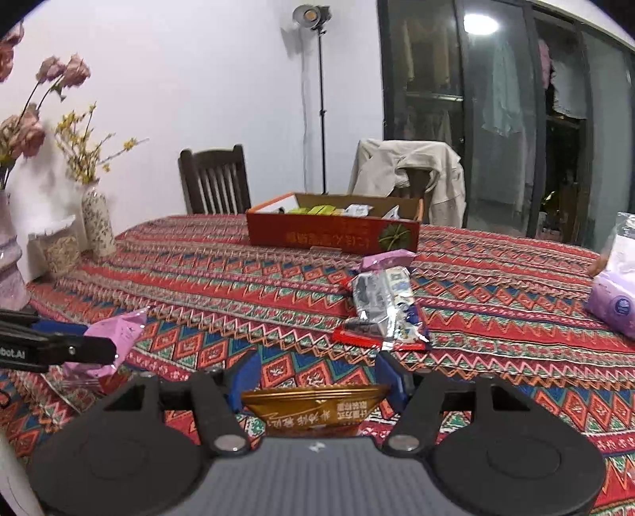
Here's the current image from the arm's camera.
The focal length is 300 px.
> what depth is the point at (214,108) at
102.7 centimeters
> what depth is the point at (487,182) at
174.7 centimeters
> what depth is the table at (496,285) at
38.9 centimeters
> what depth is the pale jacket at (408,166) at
121.1 centimeters
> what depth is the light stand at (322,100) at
162.7 centimeters
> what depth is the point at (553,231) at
264.3 centimeters
